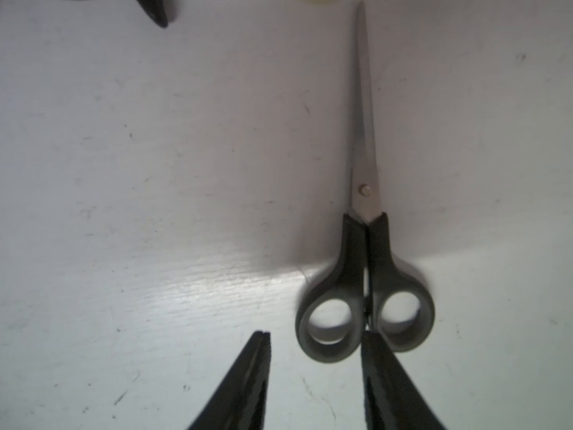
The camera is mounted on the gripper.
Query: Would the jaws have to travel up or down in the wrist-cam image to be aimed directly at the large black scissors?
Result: up
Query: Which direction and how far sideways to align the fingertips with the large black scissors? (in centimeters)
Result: 2.1 cm right
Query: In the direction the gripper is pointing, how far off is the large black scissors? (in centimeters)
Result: 2.6 cm
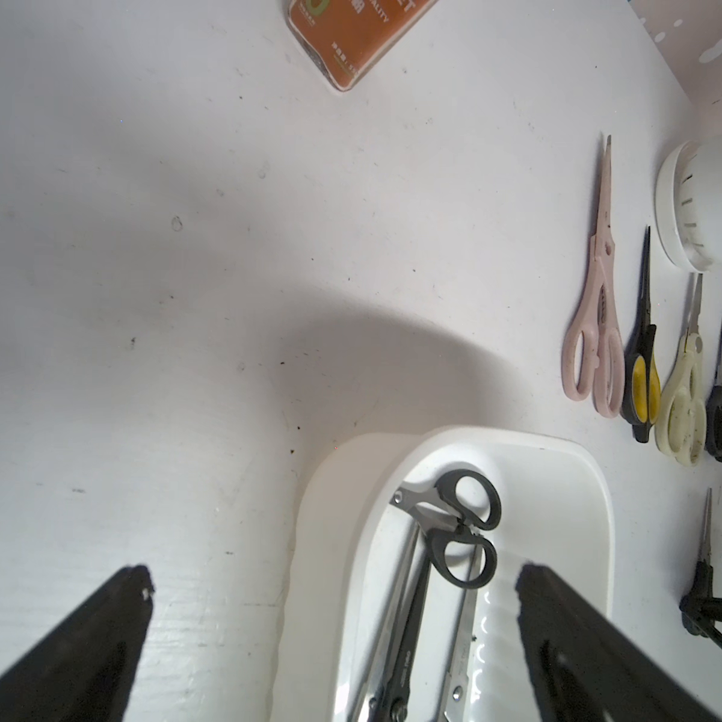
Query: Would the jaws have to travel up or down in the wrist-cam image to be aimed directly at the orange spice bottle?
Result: up
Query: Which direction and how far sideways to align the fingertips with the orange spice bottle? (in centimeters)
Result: 0.6 cm right
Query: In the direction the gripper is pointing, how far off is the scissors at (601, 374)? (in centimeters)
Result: 21.1 cm
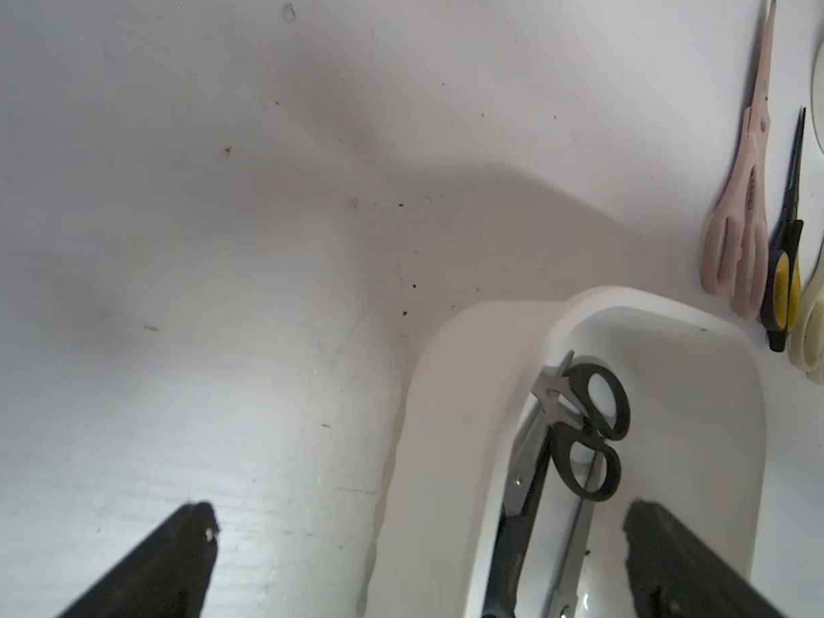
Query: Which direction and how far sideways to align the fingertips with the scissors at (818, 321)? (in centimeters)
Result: 33.0 cm right
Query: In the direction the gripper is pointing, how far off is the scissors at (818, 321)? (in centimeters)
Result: 25.4 cm
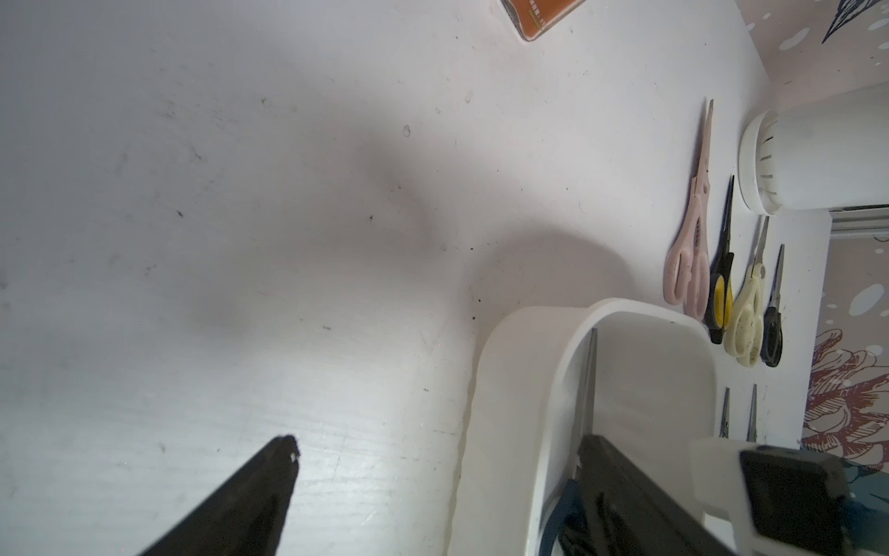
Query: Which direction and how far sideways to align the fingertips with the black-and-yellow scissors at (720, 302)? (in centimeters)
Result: 30.2 cm right
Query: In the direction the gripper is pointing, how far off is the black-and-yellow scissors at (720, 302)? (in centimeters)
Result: 22.1 cm
